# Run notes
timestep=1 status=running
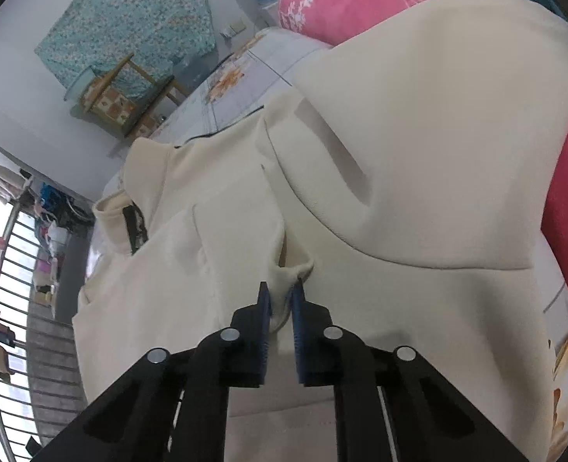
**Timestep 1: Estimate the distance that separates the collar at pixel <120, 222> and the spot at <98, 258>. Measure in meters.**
0.144 m

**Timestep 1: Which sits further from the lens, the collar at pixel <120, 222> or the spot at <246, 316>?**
the collar at pixel <120, 222>

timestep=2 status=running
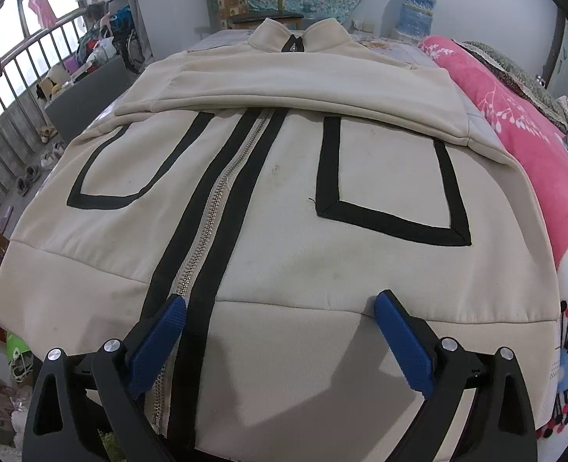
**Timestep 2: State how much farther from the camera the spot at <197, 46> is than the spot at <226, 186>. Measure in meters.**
0.252 m

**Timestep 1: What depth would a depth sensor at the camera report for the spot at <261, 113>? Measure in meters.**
0.204 m

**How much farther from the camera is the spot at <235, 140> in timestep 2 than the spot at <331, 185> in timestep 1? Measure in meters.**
0.049 m

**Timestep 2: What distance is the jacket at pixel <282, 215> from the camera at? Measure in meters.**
0.145 m

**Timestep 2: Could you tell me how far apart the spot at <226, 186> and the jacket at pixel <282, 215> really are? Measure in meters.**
0.044 m

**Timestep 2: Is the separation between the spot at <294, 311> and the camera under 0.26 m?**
yes

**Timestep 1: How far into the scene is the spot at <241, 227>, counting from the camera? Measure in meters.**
0.152 m

